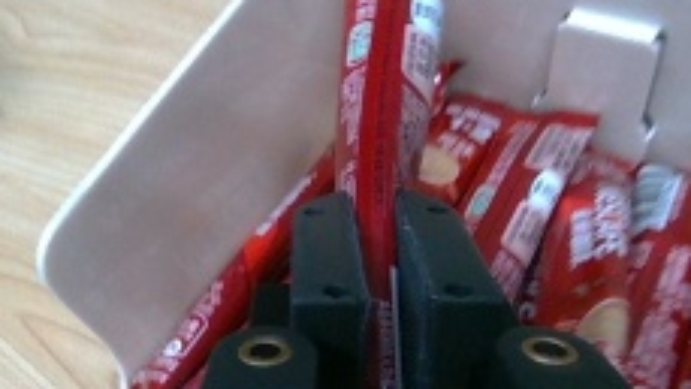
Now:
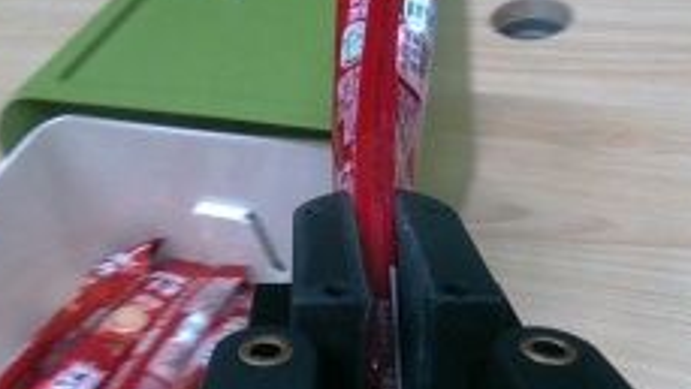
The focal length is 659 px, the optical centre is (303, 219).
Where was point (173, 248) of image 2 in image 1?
[474, 77]
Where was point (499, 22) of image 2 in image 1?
out of view
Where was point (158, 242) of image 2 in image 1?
[456, 66]
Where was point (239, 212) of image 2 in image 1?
[639, 29]
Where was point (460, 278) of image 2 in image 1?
on the gripper
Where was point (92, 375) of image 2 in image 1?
hidden
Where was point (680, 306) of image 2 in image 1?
out of view
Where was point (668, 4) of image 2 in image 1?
out of view
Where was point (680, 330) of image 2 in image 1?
out of view
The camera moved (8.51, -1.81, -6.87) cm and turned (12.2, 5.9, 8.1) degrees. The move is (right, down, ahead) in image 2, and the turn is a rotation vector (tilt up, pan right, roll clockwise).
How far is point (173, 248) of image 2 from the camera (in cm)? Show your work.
Match in image 1: (474, 77)
Lens distortion: small
Corrected for the turn = (474, 77) rotated by (-12.2, -5.9, -8.1) degrees = (389, 204)
Parallax in x = 389 - 173 = 216 px
Pixels from centre = 389 - 303 = 86 px
Depth = (focal length · move right - pixels from centre · move ahead) / parallax = (659 · 8.51 - 86 · (-6.87)) / 216 = (5608.09 - (-590.82)) / 216 = 6198.91 / 216 = 28.7 cm
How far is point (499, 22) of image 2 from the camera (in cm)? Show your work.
Match in image 1: out of view, so can't triangulate
Estimated depth ≈ 43.6 cm
